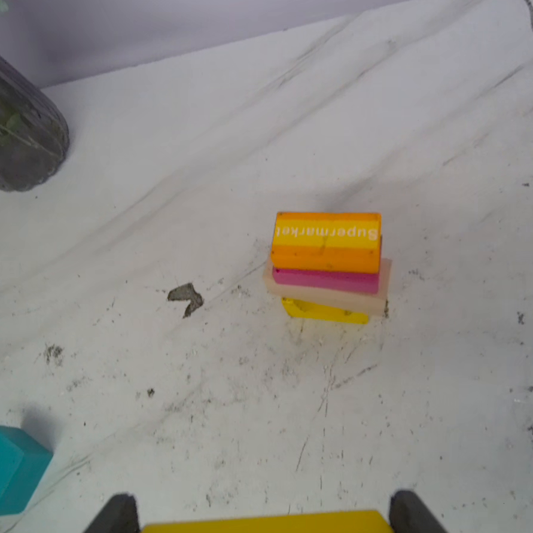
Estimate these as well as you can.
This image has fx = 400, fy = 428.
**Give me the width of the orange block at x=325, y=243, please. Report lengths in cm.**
Approximately 3.0 cm.

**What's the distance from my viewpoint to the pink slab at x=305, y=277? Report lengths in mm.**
Approximately 230 mm.

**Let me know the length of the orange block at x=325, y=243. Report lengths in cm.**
Approximately 5.7 cm.

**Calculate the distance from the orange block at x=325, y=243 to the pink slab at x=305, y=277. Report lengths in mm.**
Approximately 24 mm.

